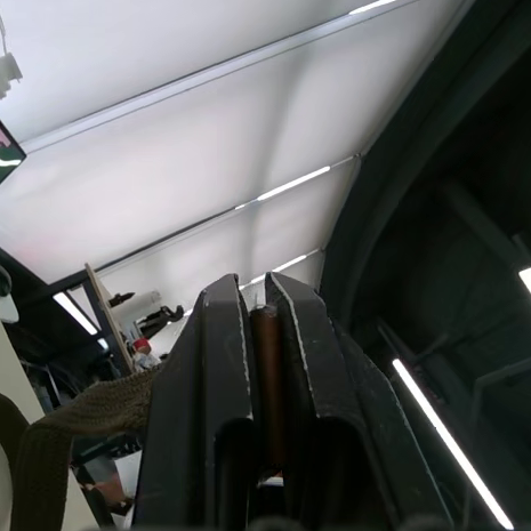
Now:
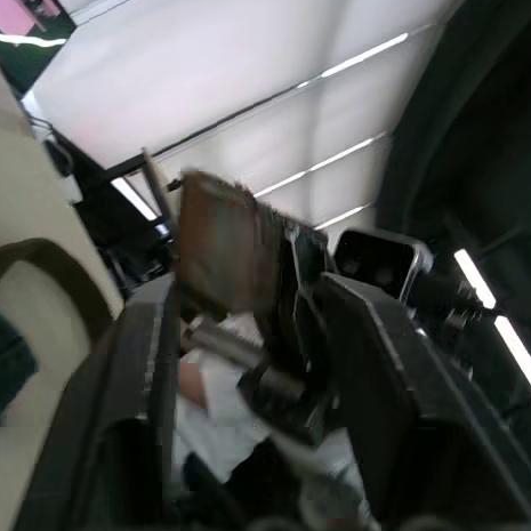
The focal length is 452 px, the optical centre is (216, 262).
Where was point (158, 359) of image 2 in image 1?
on the gripper
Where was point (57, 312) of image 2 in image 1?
out of view
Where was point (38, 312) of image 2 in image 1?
out of view
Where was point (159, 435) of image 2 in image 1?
on the gripper
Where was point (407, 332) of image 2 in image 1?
on the gripper
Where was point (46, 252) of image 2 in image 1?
out of view
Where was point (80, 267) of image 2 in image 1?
[11, 406]
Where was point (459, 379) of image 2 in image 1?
on the gripper
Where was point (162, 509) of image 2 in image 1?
on the gripper
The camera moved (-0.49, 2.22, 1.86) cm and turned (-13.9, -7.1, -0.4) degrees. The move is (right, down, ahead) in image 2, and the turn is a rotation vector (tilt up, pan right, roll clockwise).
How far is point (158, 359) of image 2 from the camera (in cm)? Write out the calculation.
Same point in image 1: it moves with the camera, so can't triangulate
Estimated depth: about 6.9 cm
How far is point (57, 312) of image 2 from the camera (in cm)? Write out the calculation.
Same point in image 1: out of view, so can't triangulate
Estimated depth: about 39.8 cm
